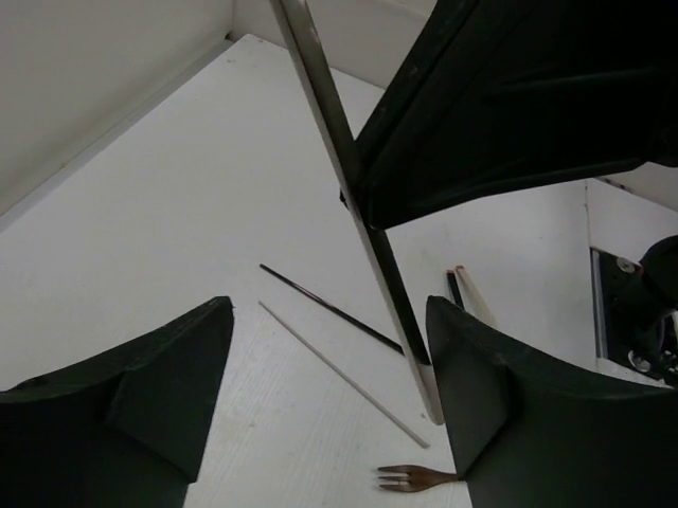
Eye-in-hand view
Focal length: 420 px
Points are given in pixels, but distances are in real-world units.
Could you work out the distance between the spot at (125, 211) and the spot at (251, 94)? Answer: 30.6 cm
How far away does the spot at (329, 247) sit from the point where this was shot? Answer: 53.2 cm
Please tell me the depth of the spot at (300, 90) as seen from the camera. Answer: 71.8 cm
The spot at (196, 82) vs the spot at (125, 211): is the first one nearer the camera? Answer: No
Pick the farther one: the spot at (251, 94) or the spot at (613, 80). Answer: The spot at (251, 94)
What's the depth of the spot at (333, 477) in this frame? Answer: 37.6 cm
The spot at (329, 247) from the spot at (613, 80), distance? Answer: 44.4 cm
Estimate the distance that separates the spot at (300, 90) and the spot at (196, 82). Answer: 17.1 cm
